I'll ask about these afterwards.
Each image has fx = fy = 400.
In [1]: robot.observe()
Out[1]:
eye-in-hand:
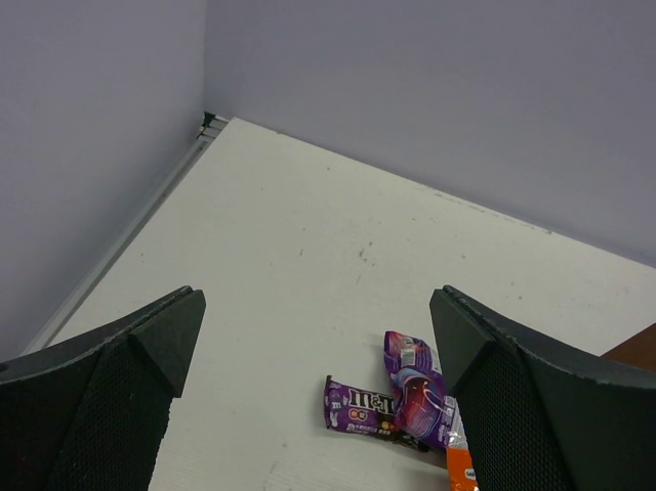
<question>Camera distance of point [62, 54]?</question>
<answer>Roughly 370 mm.</answer>
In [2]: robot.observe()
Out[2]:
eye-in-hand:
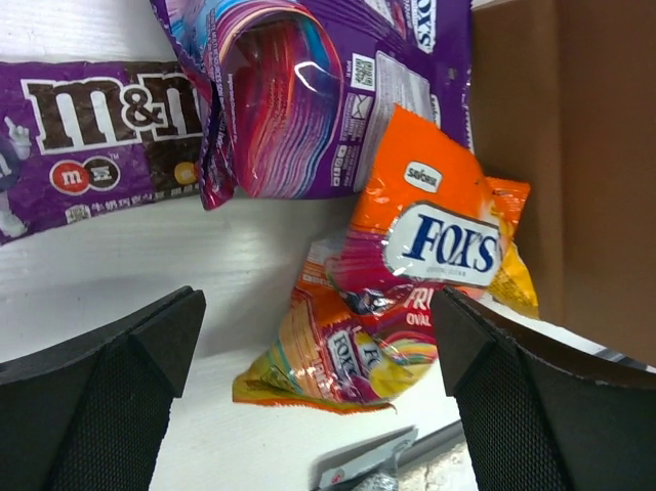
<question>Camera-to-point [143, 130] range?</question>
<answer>Roughly 139 mm.</answer>
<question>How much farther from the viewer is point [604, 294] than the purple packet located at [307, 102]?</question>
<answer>Roughly 95 mm.</answer>
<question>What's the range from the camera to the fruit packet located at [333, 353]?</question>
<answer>Roughly 186 mm.</answer>
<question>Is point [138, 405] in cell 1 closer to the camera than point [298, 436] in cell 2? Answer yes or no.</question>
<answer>Yes.</answer>
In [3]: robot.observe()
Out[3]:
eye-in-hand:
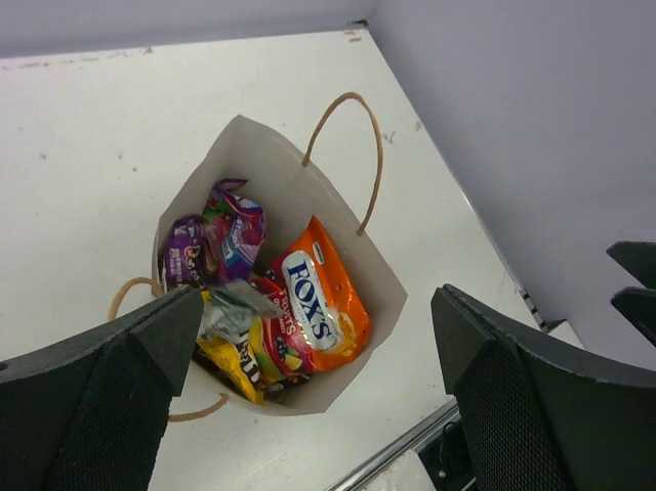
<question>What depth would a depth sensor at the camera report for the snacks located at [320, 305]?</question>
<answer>Roughly 356 mm.</answer>
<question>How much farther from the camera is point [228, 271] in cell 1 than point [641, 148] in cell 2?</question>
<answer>355 mm.</answer>
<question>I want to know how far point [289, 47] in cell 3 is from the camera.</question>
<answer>Roughly 736 mm.</answer>
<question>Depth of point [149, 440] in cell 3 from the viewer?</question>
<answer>Roughly 112 mm.</answer>
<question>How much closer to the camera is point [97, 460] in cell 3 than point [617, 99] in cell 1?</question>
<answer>532 mm.</answer>
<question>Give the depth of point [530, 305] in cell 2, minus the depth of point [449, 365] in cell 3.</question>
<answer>121 mm.</answer>
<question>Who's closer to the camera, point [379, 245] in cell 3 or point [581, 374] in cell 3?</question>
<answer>Point [581, 374] in cell 3.</answer>
